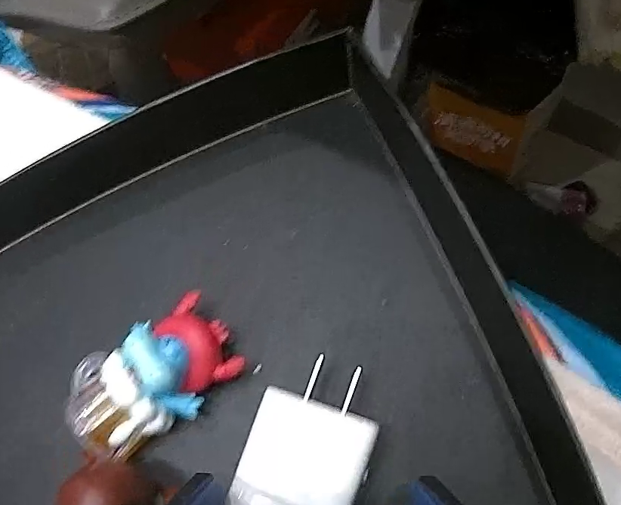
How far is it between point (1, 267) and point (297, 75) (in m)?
0.14

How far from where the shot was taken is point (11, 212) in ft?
0.65

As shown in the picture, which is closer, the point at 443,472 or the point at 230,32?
the point at 443,472

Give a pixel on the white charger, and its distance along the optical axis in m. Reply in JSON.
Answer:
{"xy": [306, 484], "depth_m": 0.149}

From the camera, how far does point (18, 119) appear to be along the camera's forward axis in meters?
0.25

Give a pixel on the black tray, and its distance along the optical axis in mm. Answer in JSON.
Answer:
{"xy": [298, 215], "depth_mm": 201}

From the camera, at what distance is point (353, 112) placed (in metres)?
0.22

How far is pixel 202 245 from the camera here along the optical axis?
20.1 centimetres

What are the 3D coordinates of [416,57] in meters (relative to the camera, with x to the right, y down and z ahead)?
(0.101, -0.192, 0.520)

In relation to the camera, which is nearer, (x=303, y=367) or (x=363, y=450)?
(x=363, y=450)

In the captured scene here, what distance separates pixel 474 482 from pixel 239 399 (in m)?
0.08

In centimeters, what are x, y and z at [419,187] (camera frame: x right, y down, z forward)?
(3.8, -2.3, 19.3)

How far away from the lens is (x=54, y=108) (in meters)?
0.25

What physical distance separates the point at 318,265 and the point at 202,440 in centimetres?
7.0

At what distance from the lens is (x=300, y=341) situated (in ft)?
0.60

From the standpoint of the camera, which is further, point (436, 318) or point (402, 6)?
point (402, 6)

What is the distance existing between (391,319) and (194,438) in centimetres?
7.6

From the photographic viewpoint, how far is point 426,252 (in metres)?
0.19

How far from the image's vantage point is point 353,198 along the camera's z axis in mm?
202
